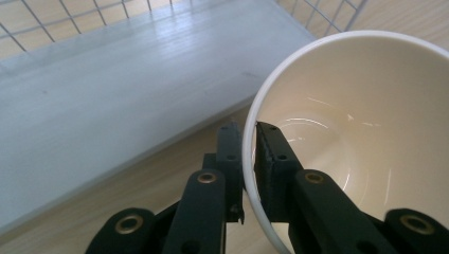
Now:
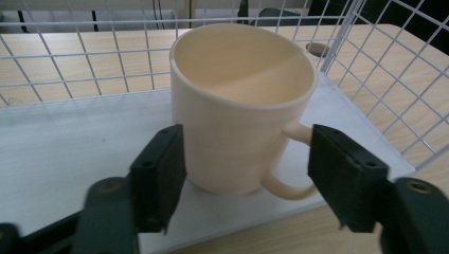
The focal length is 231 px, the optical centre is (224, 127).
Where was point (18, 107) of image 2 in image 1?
out of view
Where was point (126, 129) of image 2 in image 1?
[64, 78]
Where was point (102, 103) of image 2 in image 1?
[30, 59]
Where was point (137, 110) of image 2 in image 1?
[69, 58]
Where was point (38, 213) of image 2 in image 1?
[7, 164]
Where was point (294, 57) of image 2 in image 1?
out of view
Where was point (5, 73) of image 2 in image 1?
out of view
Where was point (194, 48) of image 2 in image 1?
out of view
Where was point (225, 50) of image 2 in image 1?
out of view
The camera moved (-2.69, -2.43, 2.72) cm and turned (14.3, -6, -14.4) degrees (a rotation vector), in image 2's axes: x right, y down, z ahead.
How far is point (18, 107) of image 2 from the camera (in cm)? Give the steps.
Match in image 1: out of view, so can't triangulate
Depth by eye ≈ 20.1 cm
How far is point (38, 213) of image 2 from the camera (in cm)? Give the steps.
Match in image 1: (7, 164)
Lens distortion: small
With the camera's turn undone = (7, 164) rotated by (-14.3, 6, 14.4) degrees = (32, 168)
Shift in y = 168 − 213 = -45 px
Pixels from centre = 168 − 127 = 41 px
Depth = (focal length × move down − pixels from centre × move ahead) ÷ shift = (231 × (-2.43) − 41 × 2.72) ÷ (-45) = (-561.33 − 111.52) ÷ (-45) = -672.85 ÷ (-45) = 15.0 cm
